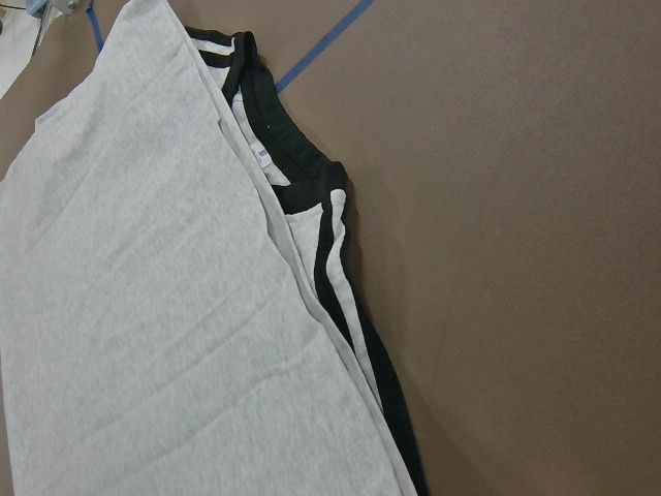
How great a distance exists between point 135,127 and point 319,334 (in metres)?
0.284

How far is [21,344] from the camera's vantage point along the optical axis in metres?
0.451

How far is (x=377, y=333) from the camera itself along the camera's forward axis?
0.258 meters

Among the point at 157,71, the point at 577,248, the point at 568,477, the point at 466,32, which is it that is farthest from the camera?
the point at 157,71

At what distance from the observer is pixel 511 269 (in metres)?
0.228

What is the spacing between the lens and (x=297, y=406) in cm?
27.1

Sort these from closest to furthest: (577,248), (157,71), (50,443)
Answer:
(577,248) < (50,443) < (157,71)

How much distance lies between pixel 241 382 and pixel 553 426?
0.585 feet

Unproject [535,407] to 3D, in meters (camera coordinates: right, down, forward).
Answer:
(0.088, 0.070, 0.207)

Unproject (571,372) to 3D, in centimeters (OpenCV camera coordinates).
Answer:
(10.2, 5.4, 20.3)

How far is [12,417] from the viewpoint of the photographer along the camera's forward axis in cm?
42.5

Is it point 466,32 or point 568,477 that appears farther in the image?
point 466,32

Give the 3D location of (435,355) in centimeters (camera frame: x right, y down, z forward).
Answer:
(5.1, 5.4, 23.7)

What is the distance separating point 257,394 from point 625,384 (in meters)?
0.193

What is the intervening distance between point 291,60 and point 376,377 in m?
0.239

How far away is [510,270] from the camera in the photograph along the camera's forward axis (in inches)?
8.98

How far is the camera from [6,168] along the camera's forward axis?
0.597m

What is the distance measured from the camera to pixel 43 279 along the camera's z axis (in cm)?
46.1

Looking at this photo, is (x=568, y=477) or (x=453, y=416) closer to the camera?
(x=568, y=477)

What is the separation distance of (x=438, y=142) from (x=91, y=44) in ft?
1.590

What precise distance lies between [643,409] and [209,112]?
0.346 m

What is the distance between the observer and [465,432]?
21.9 centimetres

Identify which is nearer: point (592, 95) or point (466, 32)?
point (592, 95)
